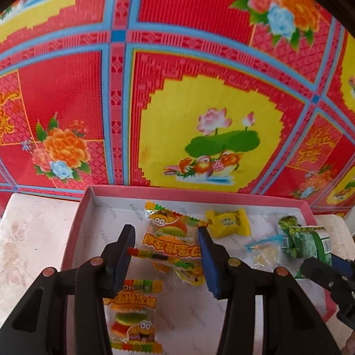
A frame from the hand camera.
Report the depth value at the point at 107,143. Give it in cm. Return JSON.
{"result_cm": 11.4}
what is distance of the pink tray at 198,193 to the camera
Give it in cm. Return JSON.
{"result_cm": 16.1}
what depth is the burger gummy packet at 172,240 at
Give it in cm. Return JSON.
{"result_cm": 10.2}
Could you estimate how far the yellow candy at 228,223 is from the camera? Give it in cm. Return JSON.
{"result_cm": 15.9}
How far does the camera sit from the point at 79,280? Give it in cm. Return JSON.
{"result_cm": 5.5}
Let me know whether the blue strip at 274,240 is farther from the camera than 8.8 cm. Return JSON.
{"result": true}
